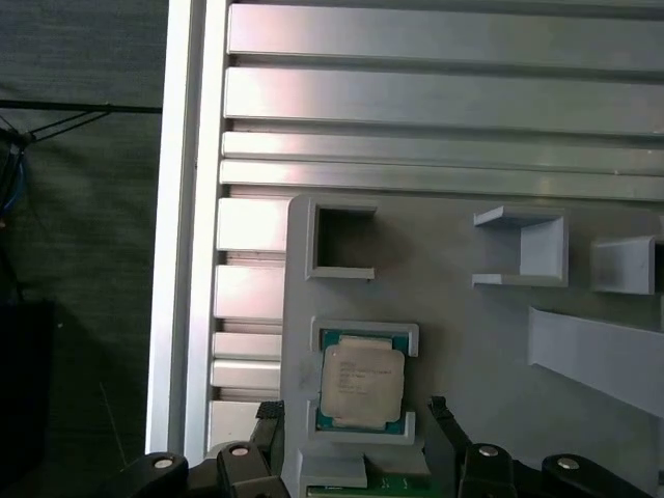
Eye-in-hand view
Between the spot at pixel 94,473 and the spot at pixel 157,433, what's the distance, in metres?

about 1.091 metres

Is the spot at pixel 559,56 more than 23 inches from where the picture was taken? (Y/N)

N

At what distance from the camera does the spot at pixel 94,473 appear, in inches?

about 42.3 inches

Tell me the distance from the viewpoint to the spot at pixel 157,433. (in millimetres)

about 240 millimetres

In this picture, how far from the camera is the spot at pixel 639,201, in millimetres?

about 245 millimetres

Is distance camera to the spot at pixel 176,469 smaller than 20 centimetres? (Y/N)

Y

